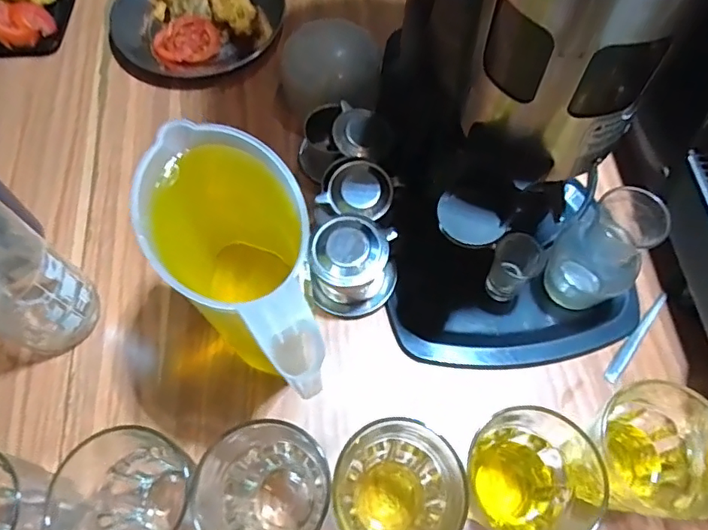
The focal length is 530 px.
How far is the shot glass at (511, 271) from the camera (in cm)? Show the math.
Endpoints: (536, 240), (485, 291)
True span: about 6.8 cm
Span in the image = sqrt((536 - 485)^2 + (291 - 240)^2) = 72 px
Depth = focal length * true span / span in the image = 530 * 6.8 / 72 = 50.1 cm
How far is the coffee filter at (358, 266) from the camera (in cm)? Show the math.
Endpoints: (352, 215), (352, 318)
True span: about 9.9 cm
Span in the image = 318 - 215 = 103 px
Depth = focal length * true span / span in the image = 530 * 9.9 / 103 = 50.9 cm
